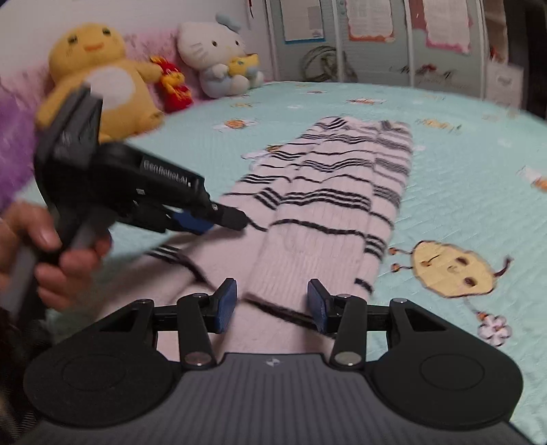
> Answer this for the image: the point at 314,418 closer to the camera than the point at 172,96?
yep
> Is it the case that the point at 412,373 lies farther from the camera than the point at 236,345?
nope
> Next: the point at 461,87 or the point at 219,33, which is closer to the camera?
The point at 219,33 is closest.
> Let me know the depth of the point at 449,151. No need to be exact.
I'd say 41cm.
> Measure how far the point at 412,373 and the point at 219,33 are from each other. No need to be exact.
Around 169cm.
